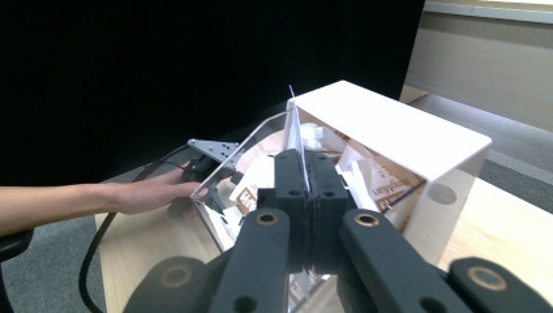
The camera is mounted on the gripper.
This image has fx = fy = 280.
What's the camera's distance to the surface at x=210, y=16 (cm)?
68.0 cm.
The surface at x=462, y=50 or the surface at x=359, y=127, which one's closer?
The surface at x=359, y=127.
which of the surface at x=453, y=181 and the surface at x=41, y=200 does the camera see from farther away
The surface at x=41, y=200.
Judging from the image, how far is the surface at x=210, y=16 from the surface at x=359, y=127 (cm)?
61.3 cm.
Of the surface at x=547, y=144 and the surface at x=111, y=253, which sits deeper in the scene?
The surface at x=547, y=144.
